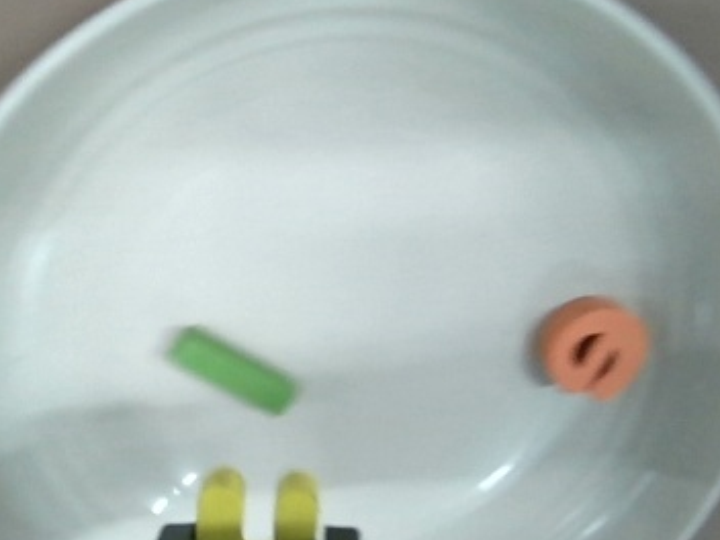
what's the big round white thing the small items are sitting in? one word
Bowl
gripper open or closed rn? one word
Open
From where the camera sits, does the spot located at 373,140 lie nearer than the point at 133,58?
No
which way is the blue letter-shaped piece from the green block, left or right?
The letter-shaped piece is orange, not blue, and it's to the right of the green block.
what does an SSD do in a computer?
It stores data on flash memory and keeps it even when the power is off.
